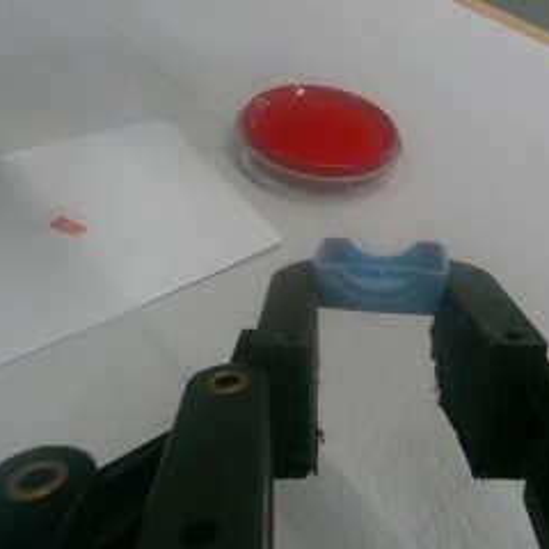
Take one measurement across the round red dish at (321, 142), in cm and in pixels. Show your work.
Physical span ≈ 7.4 cm
Opposite edges: (243, 137), (399, 137)
Span in pixels = 399 - 243 = 156 px
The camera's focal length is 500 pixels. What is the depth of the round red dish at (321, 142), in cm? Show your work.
Depth = focal length · physical span / span in pixels = 500 · 7.4 / 156 = 23.7 cm
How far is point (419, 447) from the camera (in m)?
0.150
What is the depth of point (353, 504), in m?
0.135
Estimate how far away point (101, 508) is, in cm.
5.9
